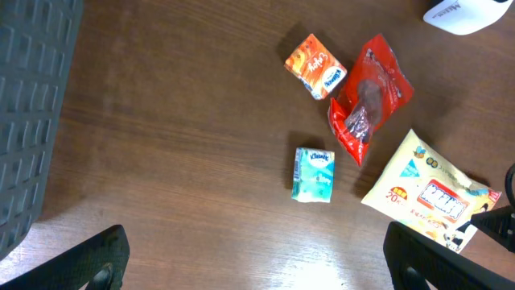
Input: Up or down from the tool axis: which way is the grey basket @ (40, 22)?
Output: To aim directly at the grey basket @ (40, 22), the end effector must shift, in its own frame, up.
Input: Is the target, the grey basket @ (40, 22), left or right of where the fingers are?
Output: For the grey basket @ (40, 22), it's left.
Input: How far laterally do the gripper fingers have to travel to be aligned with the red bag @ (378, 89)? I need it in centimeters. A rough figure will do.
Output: Roughly 17 cm to the right for the red bag @ (378, 89).
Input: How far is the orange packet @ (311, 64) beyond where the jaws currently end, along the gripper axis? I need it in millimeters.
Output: Estimated 293 mm.
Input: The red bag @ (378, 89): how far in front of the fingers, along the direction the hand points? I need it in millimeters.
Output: Close to 292 mm.
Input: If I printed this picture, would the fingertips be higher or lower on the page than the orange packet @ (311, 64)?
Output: The fingertips are lower in the picture.
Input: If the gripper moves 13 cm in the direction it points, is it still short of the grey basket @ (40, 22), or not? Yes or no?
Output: yes
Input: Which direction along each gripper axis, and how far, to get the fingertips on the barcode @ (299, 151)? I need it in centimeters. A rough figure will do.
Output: In the end effector's own frame, reaching the barcode @ (299, 151) takes a move of 6 cm to the right, 10 cm down and 26 cm forward.
